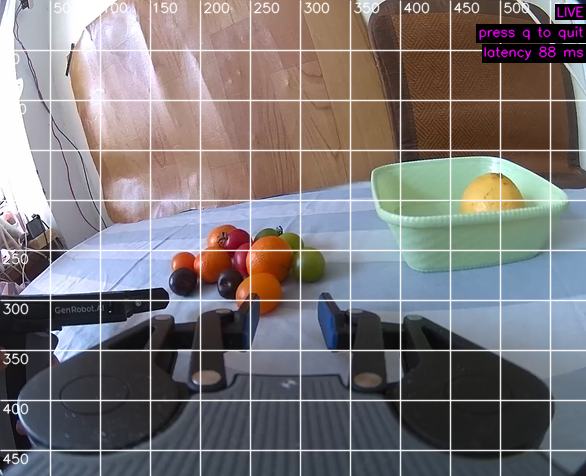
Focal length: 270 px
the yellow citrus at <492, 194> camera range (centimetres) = 17
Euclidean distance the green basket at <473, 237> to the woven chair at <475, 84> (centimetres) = 32
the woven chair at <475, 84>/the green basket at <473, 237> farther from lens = woven chair
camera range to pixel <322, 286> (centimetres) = 21
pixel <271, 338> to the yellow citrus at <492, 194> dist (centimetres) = 20
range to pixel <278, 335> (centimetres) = 18
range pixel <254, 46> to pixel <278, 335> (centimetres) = 45
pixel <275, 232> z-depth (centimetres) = 28
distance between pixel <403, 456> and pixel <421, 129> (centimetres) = 44
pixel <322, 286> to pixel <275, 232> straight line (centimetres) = 9
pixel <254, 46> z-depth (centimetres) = 39
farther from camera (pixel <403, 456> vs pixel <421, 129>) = pixel <421, 129>
